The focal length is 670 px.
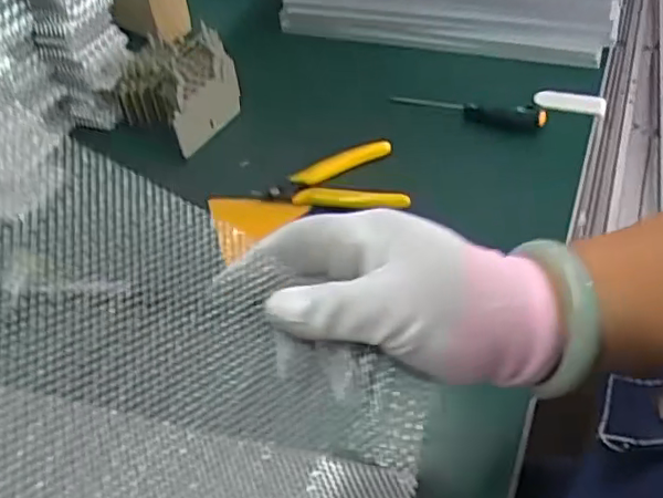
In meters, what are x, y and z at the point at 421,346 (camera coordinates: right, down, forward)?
(0.036, 0.039, 0.270)

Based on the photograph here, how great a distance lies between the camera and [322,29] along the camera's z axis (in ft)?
2.38

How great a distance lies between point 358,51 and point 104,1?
0.889 ft

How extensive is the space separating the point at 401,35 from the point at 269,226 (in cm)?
27.6

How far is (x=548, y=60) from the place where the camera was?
66.2cm

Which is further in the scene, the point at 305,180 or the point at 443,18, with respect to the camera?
the point at 443,18

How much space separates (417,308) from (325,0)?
1.743 feet

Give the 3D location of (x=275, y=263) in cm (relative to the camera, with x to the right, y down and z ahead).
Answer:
(-2.5, 0.7, 29.5)

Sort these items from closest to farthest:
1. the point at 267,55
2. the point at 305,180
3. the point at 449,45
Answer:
the point at 305,180 < the point at 449,45 < the point at 267,55

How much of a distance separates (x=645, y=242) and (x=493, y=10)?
395 mm

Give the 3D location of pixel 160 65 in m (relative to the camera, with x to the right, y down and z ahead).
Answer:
(-0.159, -0.170, 0.622)

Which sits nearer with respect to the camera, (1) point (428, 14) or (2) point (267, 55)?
(1) point (428, 14)

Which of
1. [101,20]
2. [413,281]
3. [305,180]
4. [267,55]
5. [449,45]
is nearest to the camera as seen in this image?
[413,281]

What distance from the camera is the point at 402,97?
30.14 inches

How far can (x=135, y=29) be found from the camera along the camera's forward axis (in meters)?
0.74

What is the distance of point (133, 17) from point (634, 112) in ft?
2.04

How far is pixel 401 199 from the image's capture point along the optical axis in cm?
52.2

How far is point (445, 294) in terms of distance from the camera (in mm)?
273

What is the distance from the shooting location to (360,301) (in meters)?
0.27

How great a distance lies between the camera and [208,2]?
1.22 m

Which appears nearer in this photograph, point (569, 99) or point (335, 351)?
point (335, 351)

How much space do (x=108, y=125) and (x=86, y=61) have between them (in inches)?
2.40

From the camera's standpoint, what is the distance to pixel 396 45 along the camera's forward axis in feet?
2.32
